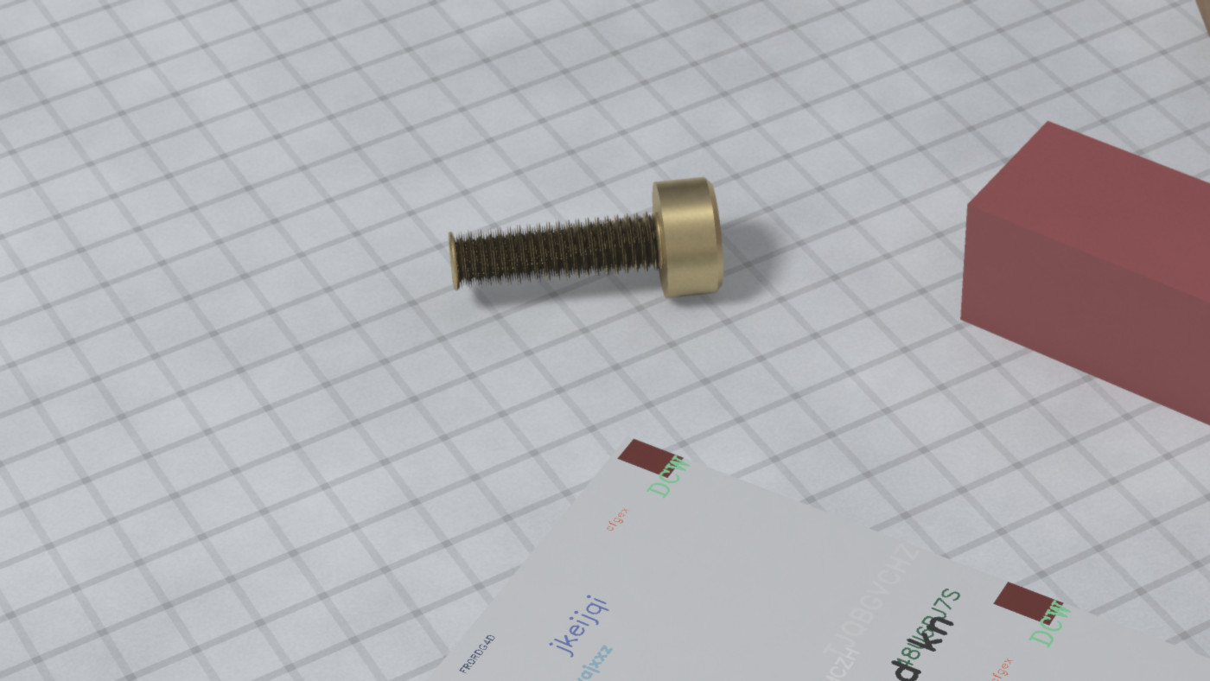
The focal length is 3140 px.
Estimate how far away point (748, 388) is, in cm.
79.4
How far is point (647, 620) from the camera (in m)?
0.703
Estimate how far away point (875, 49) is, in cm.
89.7
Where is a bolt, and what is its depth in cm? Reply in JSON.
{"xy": [615, 243], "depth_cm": 80.8}
